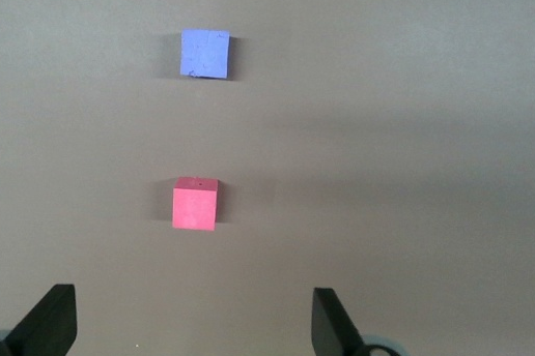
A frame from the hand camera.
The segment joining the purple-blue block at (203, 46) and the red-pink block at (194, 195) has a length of 20.2 centimetres.
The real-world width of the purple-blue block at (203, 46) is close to 5.9 centimetres.
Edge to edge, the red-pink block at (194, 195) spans 6.0 centimetres.
